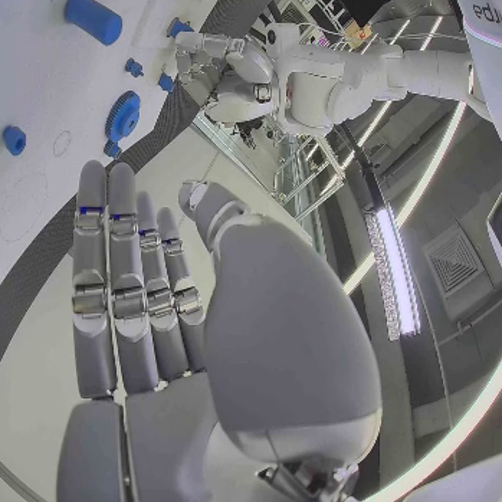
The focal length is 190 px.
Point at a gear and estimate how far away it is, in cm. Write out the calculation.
Position in the image: (122, 114)
Endpoints: (105, 153), (135, 93)
Size in the image = √((135 − 105)² + (153 − 93)²) = 67 px
Physical size ≈ 7.9 cm
Depth = focal length × physical size / size in the image = 190 × 7.9 / 67 = 22.4 cm
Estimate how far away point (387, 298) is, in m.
0.51
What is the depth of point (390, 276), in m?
0.52
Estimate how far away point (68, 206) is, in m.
0.22
